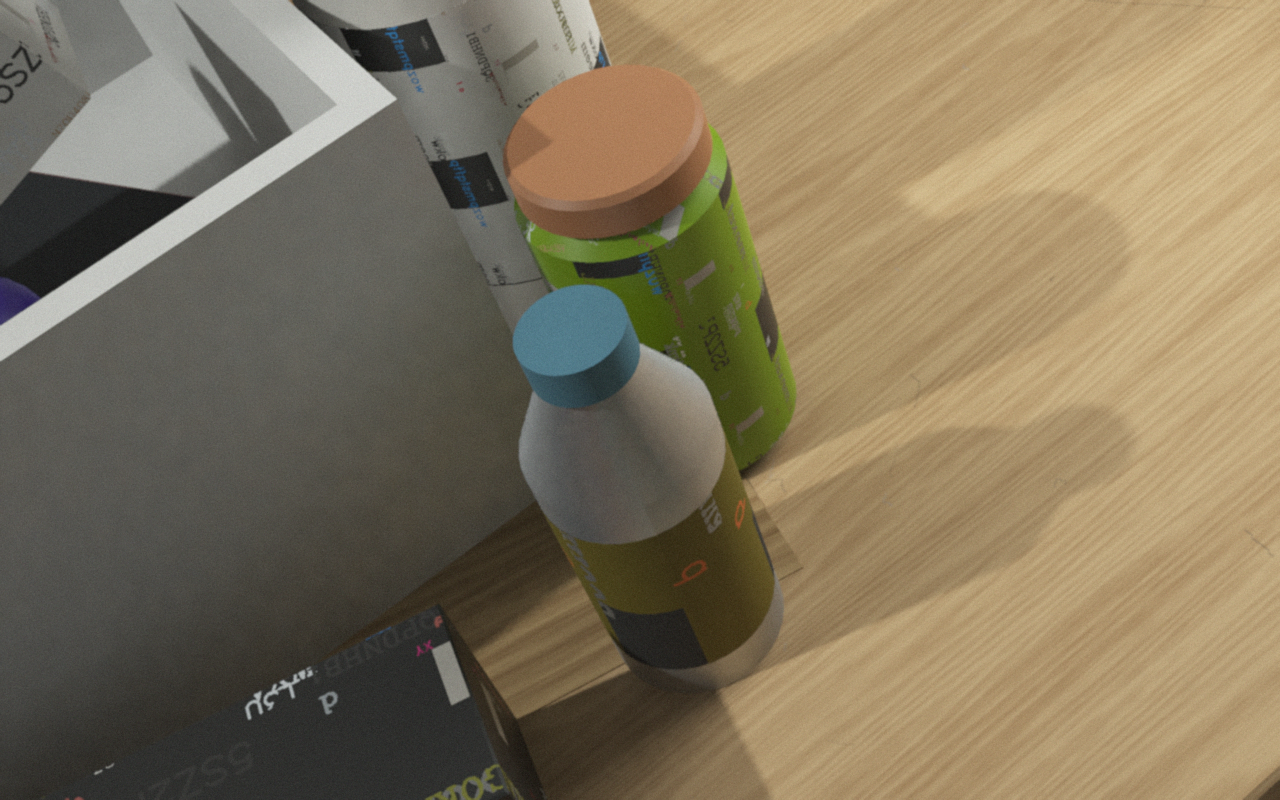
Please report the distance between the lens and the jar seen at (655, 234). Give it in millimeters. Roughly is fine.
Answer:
458 mm
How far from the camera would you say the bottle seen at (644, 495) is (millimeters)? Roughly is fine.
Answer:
423 mm
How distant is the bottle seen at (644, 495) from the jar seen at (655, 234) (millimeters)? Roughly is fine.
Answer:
79 mm
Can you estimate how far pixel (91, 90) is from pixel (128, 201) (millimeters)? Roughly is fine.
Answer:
106 mm
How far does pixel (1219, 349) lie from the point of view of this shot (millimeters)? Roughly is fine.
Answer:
527 mm
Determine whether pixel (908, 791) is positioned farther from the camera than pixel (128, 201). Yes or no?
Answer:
no
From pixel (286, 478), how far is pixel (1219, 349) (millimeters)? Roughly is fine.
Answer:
298 mm
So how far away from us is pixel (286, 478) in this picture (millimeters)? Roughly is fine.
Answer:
490 mm
